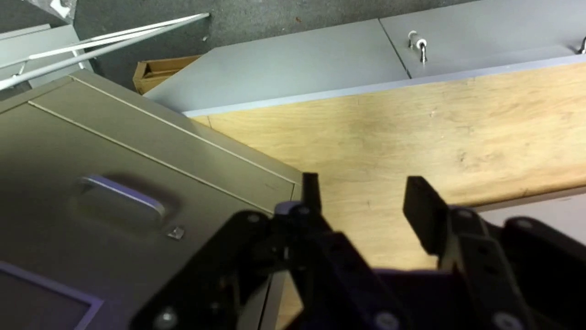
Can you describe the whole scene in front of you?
A black gripper reaches in from the bottom of the view, with its two fingers apart over a light wooden surface. Grey panels run along the far side of the wood, and a grey-brown cabinet-like piece with a metal handle is on the left. Dark grey flooring and some thin white rods are visible towards the top left.

please estimate depth for point (436, 85)
About 52.9 cm

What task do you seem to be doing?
Unclear; possibly approaching a cabinet or drawer.

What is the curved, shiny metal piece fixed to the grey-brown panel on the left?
It looks like a handle.

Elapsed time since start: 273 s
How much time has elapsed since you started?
273 seconds have elapsed since the start.

